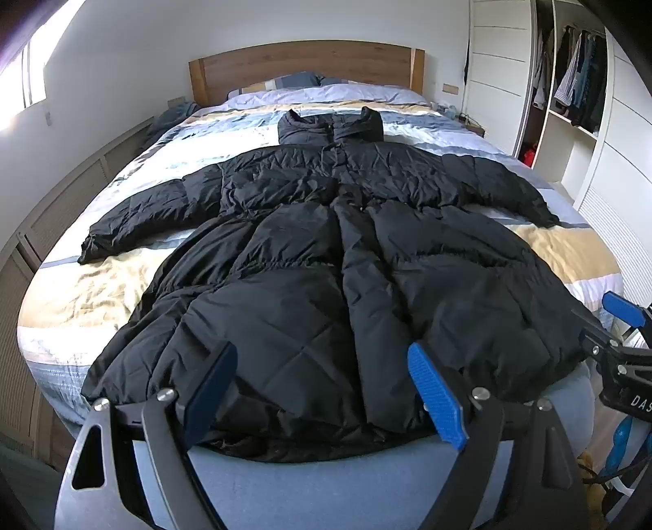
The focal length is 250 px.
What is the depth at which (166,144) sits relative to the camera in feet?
2.696

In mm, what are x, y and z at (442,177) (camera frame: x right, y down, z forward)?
(223, -179, 406)

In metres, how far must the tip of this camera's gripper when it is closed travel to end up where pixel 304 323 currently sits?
0.051

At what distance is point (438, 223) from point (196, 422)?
326mm

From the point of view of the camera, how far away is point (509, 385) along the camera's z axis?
14.7cm

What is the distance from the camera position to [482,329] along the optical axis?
0.179 meters

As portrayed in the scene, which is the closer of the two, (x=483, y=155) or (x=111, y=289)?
(x=111, y=289)

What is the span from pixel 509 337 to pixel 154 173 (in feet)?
2.864

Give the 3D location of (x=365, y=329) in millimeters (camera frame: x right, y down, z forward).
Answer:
(32, 42, 186)

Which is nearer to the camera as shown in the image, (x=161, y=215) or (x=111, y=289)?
(x=111, y=289)

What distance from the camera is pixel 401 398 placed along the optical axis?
14.4cm

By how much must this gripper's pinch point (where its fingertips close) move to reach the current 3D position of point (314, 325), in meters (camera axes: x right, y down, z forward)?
(-0.006, 0.002, 0.050)

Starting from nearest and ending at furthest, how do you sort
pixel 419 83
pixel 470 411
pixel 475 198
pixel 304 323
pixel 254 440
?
pixel 470 411 → pixel 254 440 → pixel 304 323 → pixel 475 198 → pixel 419 83

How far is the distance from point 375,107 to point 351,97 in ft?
0.756

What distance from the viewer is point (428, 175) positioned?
1.407 ft

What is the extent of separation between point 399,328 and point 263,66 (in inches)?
74.79

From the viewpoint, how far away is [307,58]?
1266 millimetres

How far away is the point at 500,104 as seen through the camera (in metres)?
1.160

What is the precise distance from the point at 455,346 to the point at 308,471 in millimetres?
152

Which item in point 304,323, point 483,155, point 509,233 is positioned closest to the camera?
point 304,323

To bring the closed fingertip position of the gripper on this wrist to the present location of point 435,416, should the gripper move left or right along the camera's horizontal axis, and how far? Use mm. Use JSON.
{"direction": "right", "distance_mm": 40}

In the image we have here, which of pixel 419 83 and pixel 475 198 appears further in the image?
pixel 419 83

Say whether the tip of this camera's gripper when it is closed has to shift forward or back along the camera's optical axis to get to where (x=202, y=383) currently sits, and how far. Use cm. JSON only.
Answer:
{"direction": "back", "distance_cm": 5.7}

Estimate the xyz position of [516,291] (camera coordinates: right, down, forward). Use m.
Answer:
(0.248, 0.022, 0.252)

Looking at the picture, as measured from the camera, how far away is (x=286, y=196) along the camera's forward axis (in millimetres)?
352

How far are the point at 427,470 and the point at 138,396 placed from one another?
0.741 feet

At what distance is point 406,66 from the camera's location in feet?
4.369
